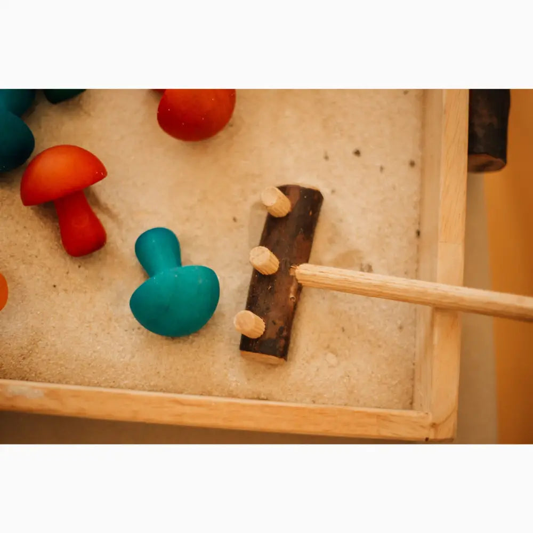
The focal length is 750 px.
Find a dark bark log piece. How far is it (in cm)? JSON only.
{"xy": [281, 282], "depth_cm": 43.4}
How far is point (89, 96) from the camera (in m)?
0.49
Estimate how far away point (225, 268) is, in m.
0.46
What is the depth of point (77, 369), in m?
0.45
